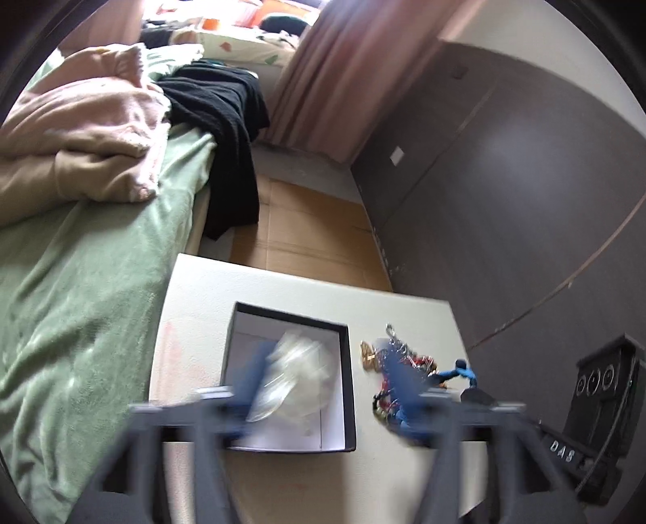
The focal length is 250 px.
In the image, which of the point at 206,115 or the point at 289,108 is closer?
the point at 206,115

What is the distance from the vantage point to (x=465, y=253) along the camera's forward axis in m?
0.75

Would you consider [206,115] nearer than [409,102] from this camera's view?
Yes

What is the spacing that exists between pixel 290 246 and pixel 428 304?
26.35 inches

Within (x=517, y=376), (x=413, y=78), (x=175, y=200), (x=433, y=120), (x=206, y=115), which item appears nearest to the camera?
(x=175, y=200)

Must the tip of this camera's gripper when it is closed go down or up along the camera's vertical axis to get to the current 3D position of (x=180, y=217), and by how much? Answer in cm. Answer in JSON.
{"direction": "up", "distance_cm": 12.2}

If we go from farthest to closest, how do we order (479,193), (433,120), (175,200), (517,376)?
1. (433,120)
2. (479,193)
3. (517,376)
4. (175,200)

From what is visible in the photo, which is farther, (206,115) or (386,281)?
(386,281)

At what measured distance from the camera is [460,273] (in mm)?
759

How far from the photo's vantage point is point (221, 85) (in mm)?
593

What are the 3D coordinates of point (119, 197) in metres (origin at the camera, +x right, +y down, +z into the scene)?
(-0.265, -0.107, 0.225)

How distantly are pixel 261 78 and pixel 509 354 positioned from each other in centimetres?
167.3

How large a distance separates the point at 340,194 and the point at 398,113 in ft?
2.04

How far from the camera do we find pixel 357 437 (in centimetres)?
21.8

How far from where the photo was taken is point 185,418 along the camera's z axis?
6.1 centimetres

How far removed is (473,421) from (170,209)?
0.37 meters

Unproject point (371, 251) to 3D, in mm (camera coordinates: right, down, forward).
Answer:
(222, -138, 1169)

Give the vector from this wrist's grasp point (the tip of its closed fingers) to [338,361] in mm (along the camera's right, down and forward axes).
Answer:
(12, 36, 79)

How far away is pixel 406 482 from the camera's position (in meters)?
0.20

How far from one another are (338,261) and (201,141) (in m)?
0.73

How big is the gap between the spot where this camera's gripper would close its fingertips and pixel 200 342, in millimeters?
141

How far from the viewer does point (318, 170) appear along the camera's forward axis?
142.9 cm

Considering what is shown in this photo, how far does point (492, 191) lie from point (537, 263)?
0.30 m

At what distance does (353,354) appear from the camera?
0.28 m

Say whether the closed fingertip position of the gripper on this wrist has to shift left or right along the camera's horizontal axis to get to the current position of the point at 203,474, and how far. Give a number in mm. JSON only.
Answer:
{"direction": "left", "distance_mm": 30}

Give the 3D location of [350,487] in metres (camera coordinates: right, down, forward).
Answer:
(0.025, 0.203, 0.179)

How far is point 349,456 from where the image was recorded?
0.20m
